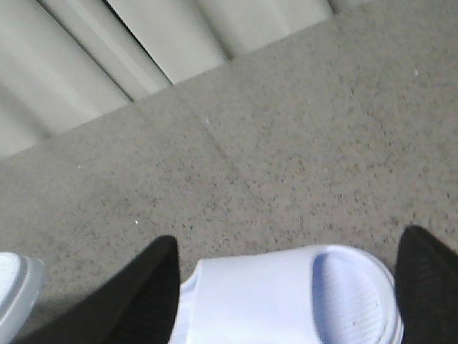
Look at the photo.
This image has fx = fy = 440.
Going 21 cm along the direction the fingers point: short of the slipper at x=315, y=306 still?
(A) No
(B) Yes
(A) No
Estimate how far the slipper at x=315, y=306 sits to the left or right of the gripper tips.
1.8 cm to the right
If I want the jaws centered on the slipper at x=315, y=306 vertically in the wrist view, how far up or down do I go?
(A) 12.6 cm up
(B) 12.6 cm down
(B) 12.6 cm down
